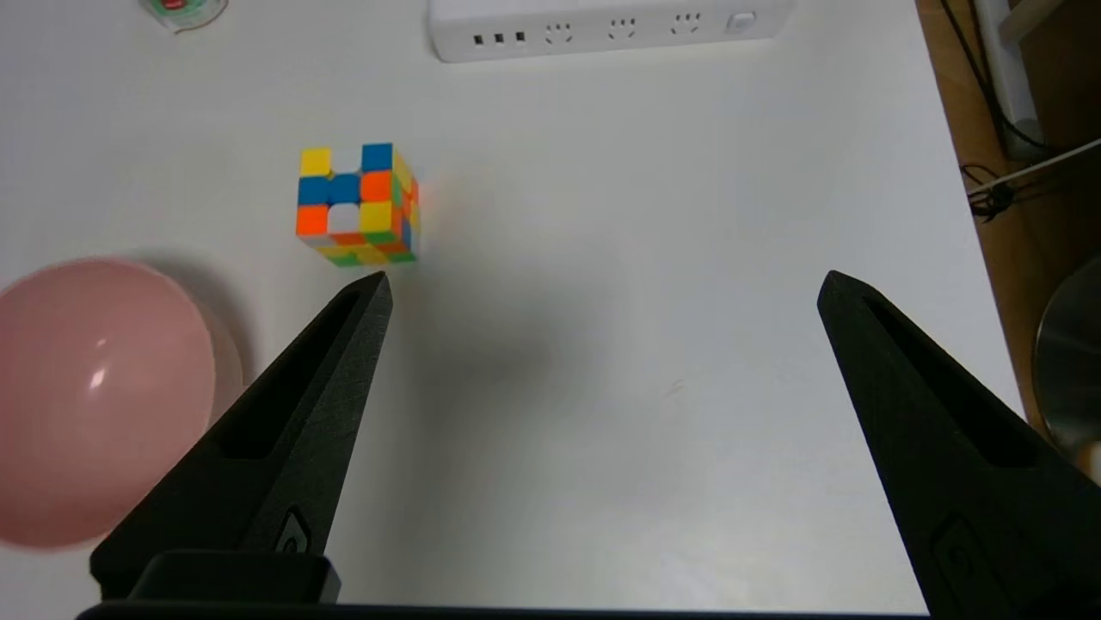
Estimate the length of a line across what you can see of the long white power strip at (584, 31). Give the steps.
Physical size ≈ 24.0 cm
Edges: (427, 31), (779, 31)
Apparent size = 779 - 427 = 352 px
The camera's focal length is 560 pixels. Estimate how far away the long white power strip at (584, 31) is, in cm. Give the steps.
Distance from the camera = focal length × physical size / apparent size = 560 × 24.0 / 352 = 38.2 cm
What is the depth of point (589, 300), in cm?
35.6
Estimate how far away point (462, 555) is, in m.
0.325
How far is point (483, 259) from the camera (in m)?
0.365
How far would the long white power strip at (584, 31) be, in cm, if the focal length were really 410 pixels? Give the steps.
Distance from the camera = focal length × physical size / apparent size = 410 × 24.0 / 352 = 28.0 cm
